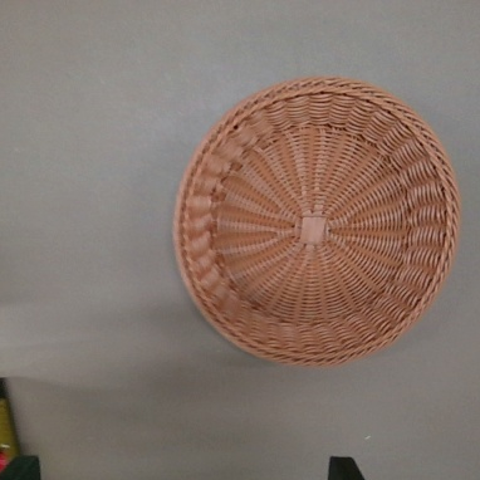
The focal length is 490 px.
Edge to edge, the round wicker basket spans 28.7 cm.
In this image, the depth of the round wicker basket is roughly 53.9 cm.
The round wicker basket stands 5.7 cm high.
